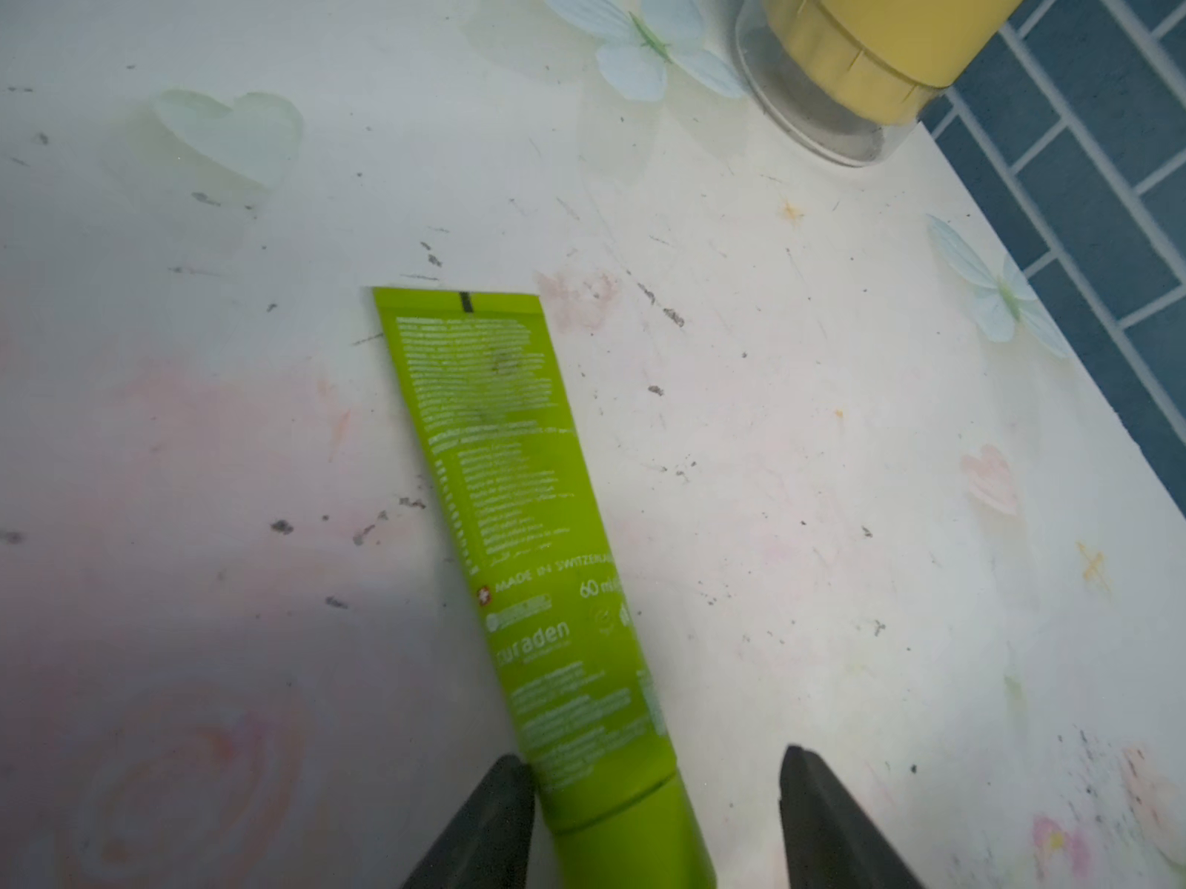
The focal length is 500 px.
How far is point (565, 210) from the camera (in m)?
0.182
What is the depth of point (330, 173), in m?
0.148
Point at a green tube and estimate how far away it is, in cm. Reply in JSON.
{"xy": [471, 344], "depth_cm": 13.1}
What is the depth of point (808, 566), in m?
0.168
